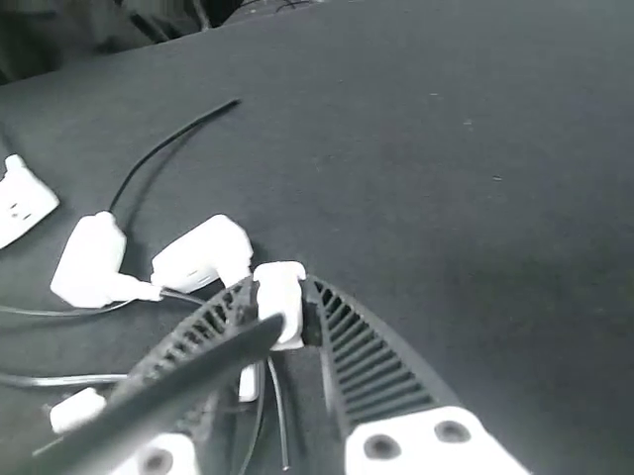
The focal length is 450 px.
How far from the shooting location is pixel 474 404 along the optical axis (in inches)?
8.19

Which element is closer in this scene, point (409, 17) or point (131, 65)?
point (409, 17)

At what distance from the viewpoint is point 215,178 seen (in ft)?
0.98

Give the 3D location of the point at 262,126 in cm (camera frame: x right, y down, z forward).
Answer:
(-3.4, -7.3, 31.4)

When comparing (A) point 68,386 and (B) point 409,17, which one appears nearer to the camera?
(A) point 68,386

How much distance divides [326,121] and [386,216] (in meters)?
0.09

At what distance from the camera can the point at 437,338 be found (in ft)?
0.74

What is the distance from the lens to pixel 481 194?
258mm

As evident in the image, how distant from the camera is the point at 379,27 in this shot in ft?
1.11

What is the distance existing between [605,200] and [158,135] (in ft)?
0.94

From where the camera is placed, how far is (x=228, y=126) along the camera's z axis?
320 millimetres

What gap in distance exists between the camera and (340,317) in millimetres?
112

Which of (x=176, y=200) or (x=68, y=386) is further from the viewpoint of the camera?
(x=176, y=200)

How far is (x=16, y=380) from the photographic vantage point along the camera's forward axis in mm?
255

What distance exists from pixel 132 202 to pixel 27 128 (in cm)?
13.4

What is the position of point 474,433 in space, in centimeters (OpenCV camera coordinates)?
(2.7, 3.4, 7.5)

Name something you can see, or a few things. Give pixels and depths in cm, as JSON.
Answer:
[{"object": "white socket", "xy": [203, 253], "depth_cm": 24.3}, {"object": "small white plug", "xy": [280, 290], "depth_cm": 11.7}]

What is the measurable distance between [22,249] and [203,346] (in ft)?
0.86
